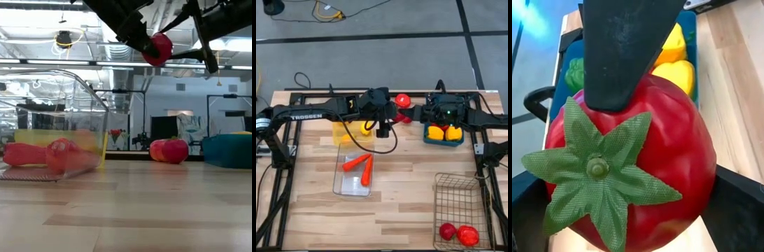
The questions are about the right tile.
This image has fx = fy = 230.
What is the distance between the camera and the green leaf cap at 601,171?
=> approx. 0.071 meters
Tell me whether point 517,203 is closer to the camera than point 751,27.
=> yes
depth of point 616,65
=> approx. 0.065 meters
